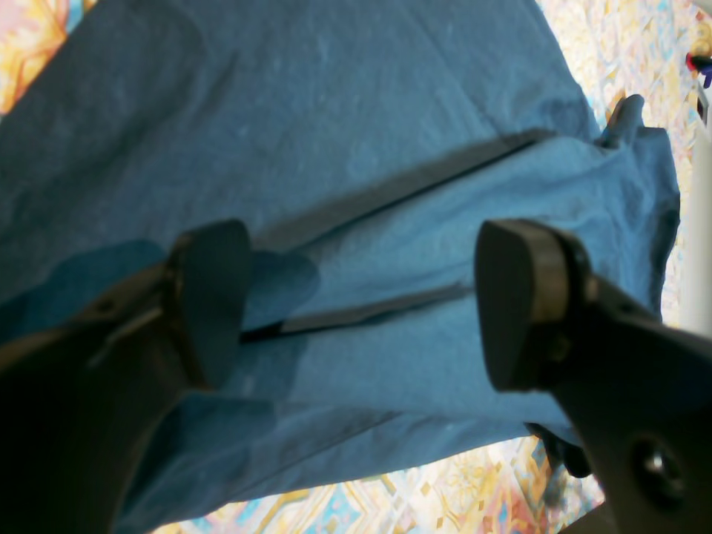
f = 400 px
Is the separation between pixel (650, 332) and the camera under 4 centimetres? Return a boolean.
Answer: False
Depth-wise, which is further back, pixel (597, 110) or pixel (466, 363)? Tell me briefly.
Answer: Farther: pixel (597, 110)
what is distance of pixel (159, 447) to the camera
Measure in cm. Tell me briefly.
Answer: 15.5 centimetres or so.
